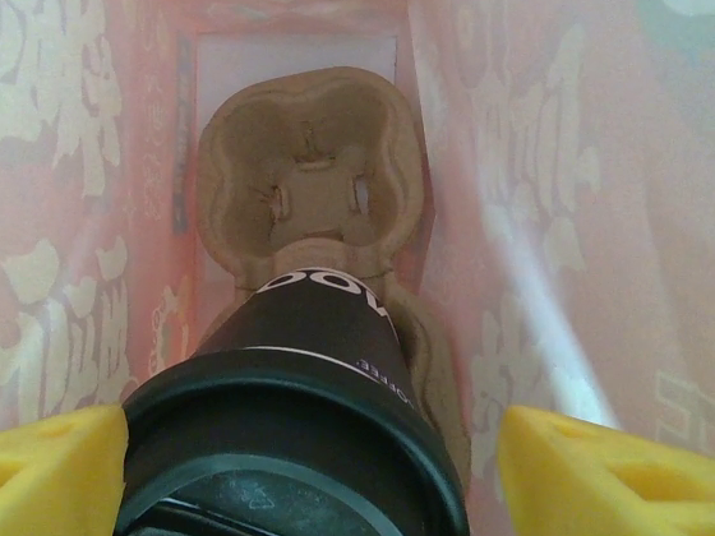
**Question:** Fingertips to the black coffee cup: how far?
**Answer:** 1.3 cm

